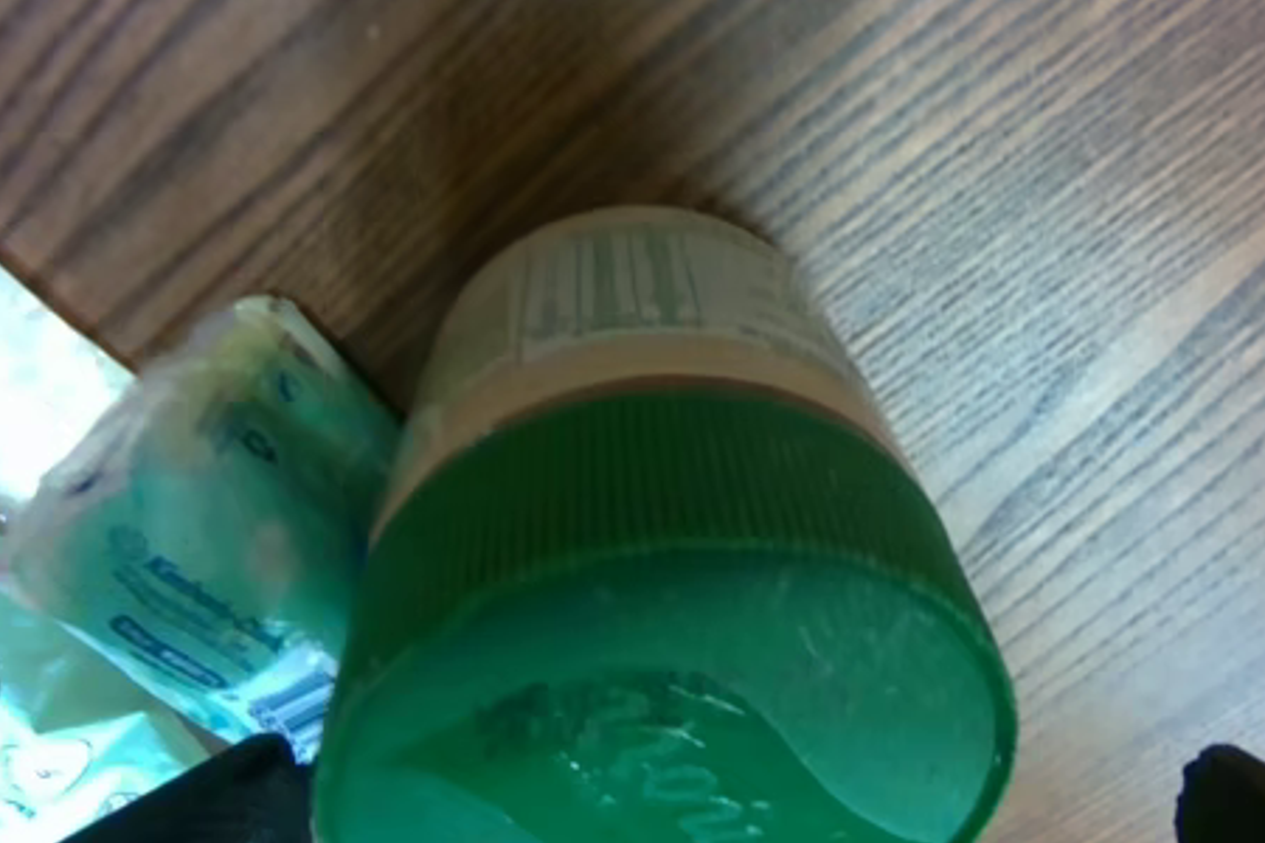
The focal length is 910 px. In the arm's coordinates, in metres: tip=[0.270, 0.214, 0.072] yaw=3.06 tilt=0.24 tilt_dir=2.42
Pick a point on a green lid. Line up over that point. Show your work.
Green lid: at (670, 740)
Spot straight below the gripper: (763, 788)
Offset right in the image ≈ -0.009 m
Offset up in the image ≈ 0.014 m
Image right, in the arm's axes = (cos(yaw), sin(yaw)) = (cos(3.06), sin(3.06)) = (-0.997, 0.082)
Image up, in the arm's axes = (-sin(yaw), cos(yaw)) = (-0.082, -0.997)
Move = offset right × image right + offset up × image up = -0.009 × (-0.997, 0.082) + 0.014 × (-0.082, -0.997) = (0.008, -0.015) m
Goal = tip + move = (0.270, 0.214) + (0.008, -0.015) = (0.278, 0.199) m
Distance to move = √(0.008² + (-0.015)²) = 0.017 m
Lined up before the move (within 0.02 m)? 0.017 < 0.02, so yes
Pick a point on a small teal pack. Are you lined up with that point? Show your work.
Small teal pack: at (184, 546)
Spot straight below the gripper: (763, 788)
Offset right in the image ≈ -0.059 m
Offset up in the image ≈ 0.018 m
Image right, in the arm's axes = (cos(yaw), sin(yaw)) = (cos(3.06), sin(3.06)) = (-0.997, 0.082)
Image up, in the arm's axes = (-sin(yaw), cos(yaw)) = (-0.082, -0.997)
Move = offset right × image right + offset up × image up = -0.059 × (-0.997, 0.082) + 0.018 × (-0.082, -0.997) = (0.057, -0.023) m
Goal = tip + move = (0.270, 0.214) + (0.057, -0.023) = (0.327, 0.191) m
Distance to move = √(0.057² + (-0.023)²) = 0.061 m
Lined up (within 0.02 m)? 0.061 ≥ 0.02, so no
